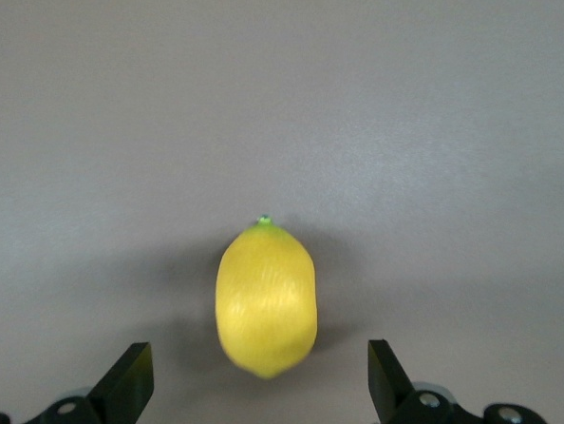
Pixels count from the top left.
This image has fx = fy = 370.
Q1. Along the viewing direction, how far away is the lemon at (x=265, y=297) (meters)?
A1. ~0.199m

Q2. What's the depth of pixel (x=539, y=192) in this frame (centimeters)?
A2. ~23.2cm

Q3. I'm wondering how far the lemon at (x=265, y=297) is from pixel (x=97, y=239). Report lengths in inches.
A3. ~5.4in

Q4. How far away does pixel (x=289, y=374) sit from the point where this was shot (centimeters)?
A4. ~24.6cm

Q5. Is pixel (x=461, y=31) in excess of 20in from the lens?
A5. no

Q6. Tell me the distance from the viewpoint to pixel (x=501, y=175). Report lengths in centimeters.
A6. ~23.4cm

